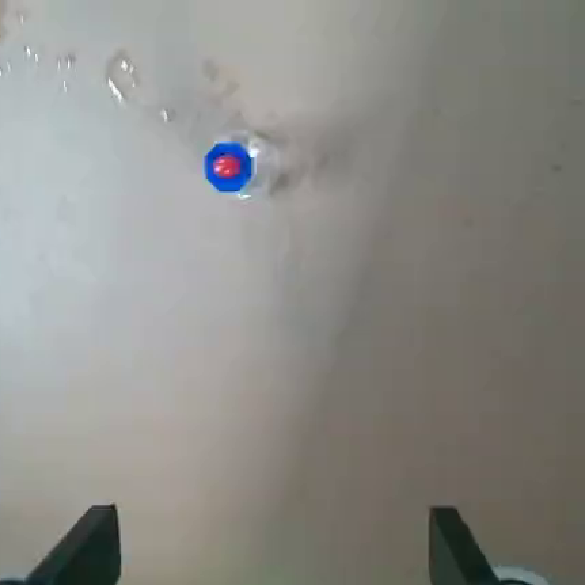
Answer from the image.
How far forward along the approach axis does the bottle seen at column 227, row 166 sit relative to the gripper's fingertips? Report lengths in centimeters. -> Around 23.0 cm to go.
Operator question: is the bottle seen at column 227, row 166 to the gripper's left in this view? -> Yes
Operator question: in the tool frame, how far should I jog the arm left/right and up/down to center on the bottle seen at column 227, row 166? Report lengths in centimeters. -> It's 4.8 cm to the left and 14.2 cm up.
